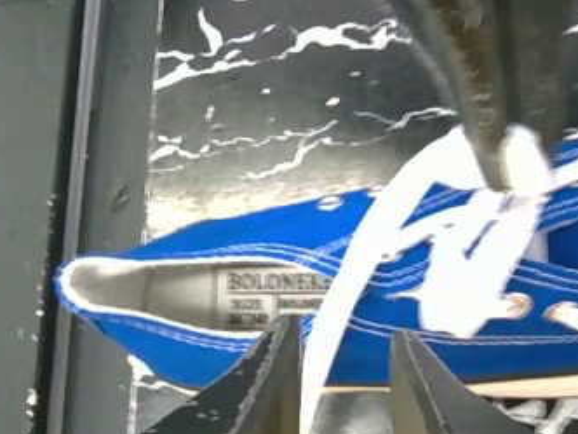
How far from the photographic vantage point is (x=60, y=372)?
0.296 meters

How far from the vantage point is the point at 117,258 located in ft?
0.702

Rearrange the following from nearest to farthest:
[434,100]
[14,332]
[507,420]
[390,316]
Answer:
[507,420], [390,316], [434,100], [14,332]

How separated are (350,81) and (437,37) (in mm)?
175

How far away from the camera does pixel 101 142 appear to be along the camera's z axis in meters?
0.327

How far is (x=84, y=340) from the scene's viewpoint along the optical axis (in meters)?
0.297

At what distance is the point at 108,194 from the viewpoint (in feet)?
1.054

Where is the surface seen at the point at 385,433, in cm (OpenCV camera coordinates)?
(3.6, 8.1, 25.0)

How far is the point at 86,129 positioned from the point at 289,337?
0.225m

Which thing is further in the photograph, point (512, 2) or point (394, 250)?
point (394, 250)

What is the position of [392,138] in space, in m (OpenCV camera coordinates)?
(0.043, -0.032, 0.279)

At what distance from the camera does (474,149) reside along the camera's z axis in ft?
0.452

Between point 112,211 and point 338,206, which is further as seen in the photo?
point 112,211

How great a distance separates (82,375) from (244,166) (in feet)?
0.366

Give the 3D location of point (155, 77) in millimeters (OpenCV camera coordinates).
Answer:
(-59, -62, 315)

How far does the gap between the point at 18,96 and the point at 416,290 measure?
0.734ft

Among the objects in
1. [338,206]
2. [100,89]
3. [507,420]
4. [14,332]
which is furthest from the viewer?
[100,89]

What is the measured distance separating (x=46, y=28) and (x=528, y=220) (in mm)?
250

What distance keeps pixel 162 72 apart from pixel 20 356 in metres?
0.138

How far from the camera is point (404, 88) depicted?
0.929 ft

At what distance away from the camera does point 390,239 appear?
19.6 cm

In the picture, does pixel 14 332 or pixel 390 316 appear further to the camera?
pixel 14 332

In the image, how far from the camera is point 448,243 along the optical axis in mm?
192
